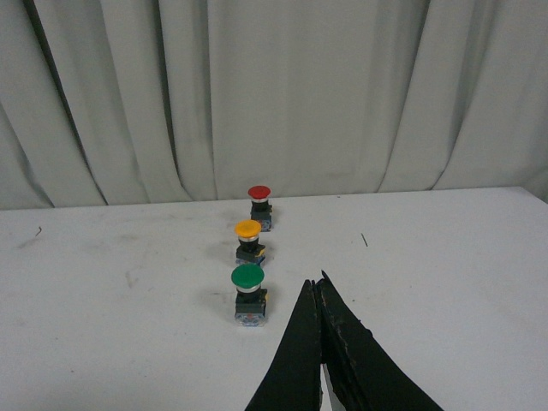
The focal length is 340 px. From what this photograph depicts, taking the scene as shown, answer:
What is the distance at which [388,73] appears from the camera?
563mm

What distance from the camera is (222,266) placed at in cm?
52.4

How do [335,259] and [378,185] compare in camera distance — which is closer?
[335,259]

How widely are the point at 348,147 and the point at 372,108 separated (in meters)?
0.08

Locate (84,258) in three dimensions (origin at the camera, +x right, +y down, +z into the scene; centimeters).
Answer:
(-31.1, 7.9, 55.3)

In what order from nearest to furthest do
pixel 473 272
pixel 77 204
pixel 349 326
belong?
pixel 349 326
pixel 473 272
pixel 77 204

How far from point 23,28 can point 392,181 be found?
67.7 centimetres

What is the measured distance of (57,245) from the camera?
58.6cm

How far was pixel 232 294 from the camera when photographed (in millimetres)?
471

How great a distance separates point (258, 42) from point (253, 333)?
42.3cm

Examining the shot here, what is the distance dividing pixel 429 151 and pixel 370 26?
25.9cm

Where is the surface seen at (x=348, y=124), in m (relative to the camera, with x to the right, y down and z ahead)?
(0.132, -0.152, 0.607)

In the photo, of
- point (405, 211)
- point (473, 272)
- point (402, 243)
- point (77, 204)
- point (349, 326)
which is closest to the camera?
point (349, 326)

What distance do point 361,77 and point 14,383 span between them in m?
0.62

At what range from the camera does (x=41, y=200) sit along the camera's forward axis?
2.267 feet

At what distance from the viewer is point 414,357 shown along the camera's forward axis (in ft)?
1.24

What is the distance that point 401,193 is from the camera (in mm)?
709

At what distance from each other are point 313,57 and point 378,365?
548 millimetres

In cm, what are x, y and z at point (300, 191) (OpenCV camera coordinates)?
(5.4, -3.7, 69.9)

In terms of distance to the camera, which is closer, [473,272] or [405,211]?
[473,272]

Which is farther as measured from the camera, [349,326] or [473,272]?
[473,272]

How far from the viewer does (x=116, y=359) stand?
38.7 cm

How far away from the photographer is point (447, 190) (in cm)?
71.3
